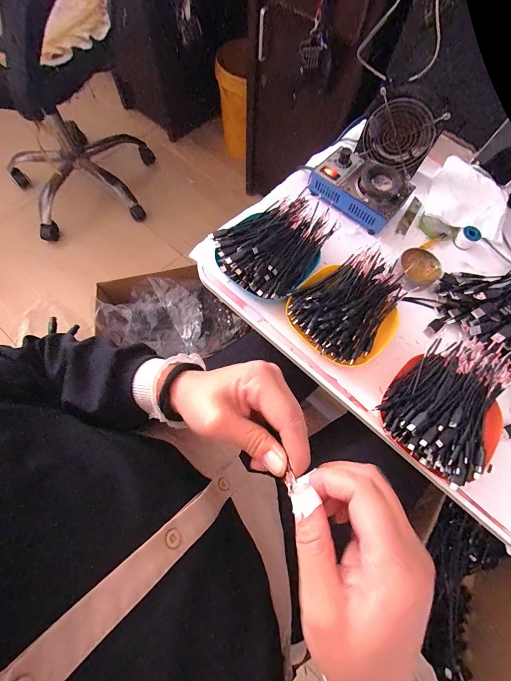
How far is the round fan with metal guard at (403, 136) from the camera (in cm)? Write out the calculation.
Opposite edges: (426, 88), (384, 166)
Actual size ≈ 15.2 cm
Apparent size = √((426 - 384)² + (166 - 88)²) = 89 px
Focal length ≈ 290 px
Depth = focal length · actual size / apparent size = 290 · 15.2 / 89 = 49.5 cm
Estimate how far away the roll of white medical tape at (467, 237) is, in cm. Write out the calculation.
Opposite edges: (455, 246), (478, 229)
Actual size ≈ 4.8 cm
Apparent size = √((478 - 455)² + (246 - 229)²) = 29 px
Depth = focal length · actual size / apparent size = 290 · 4.8 / 29 = 48.0 cm
